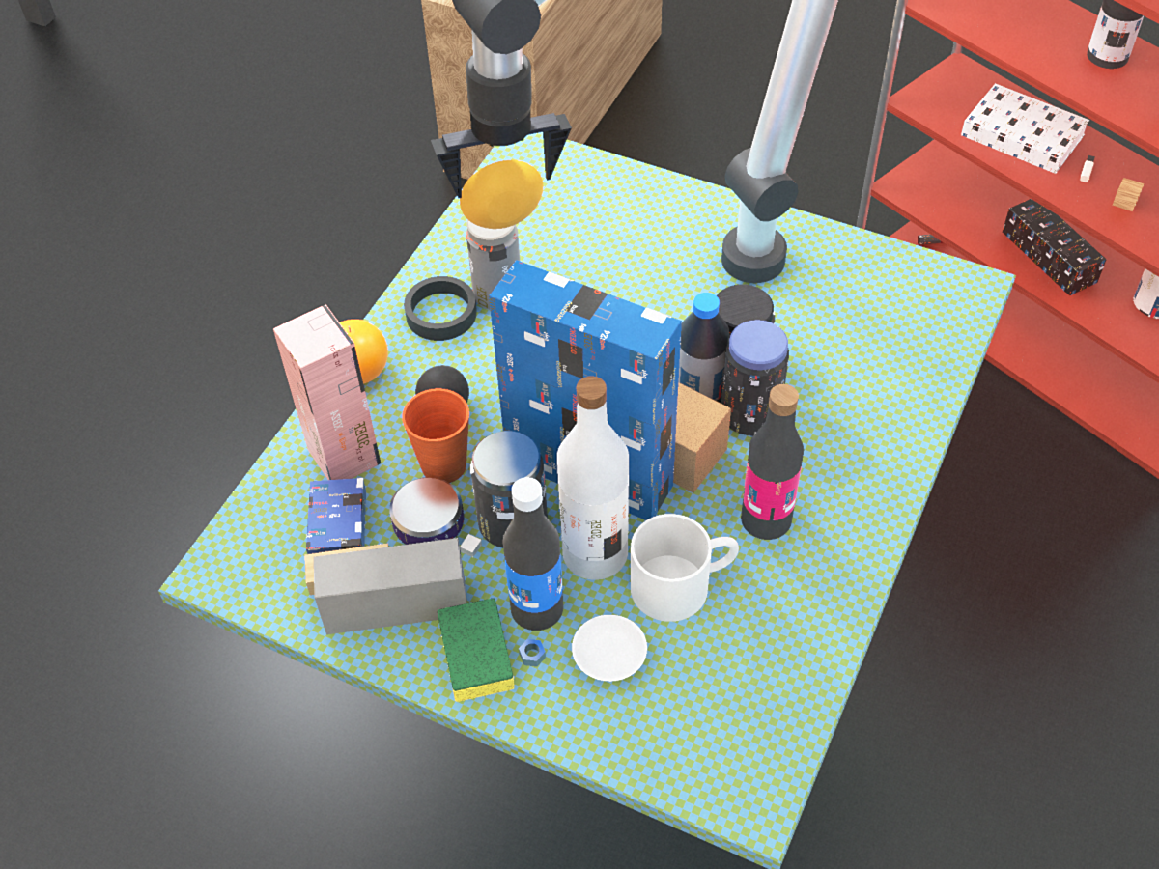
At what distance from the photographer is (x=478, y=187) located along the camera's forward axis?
1.60 metres

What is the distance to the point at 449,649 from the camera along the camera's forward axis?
1.55m

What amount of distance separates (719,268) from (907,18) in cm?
195.8

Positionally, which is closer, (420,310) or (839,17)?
(420,310)

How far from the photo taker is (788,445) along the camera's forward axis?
154.4cm

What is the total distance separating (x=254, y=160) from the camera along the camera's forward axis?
3325mm

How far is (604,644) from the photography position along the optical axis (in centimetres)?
158.4

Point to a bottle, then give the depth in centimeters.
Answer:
[532, 560], 148.9 centimeters

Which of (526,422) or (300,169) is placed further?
(300,169)

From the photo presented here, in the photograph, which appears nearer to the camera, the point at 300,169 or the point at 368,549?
the point at 368,549

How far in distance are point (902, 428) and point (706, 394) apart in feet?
0.81

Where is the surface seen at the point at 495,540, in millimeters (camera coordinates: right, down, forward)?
(-97, 122, 1654)

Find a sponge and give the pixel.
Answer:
[475, 650]

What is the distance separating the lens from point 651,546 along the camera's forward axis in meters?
1.63

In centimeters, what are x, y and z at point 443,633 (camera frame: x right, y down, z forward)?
(-14.9, 21.8, 156.6)

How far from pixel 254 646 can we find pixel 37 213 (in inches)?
50.80

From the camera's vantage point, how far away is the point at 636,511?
1684 millimetres

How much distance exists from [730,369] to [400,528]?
1.407 ft

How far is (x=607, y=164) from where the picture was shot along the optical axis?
81.44 inches
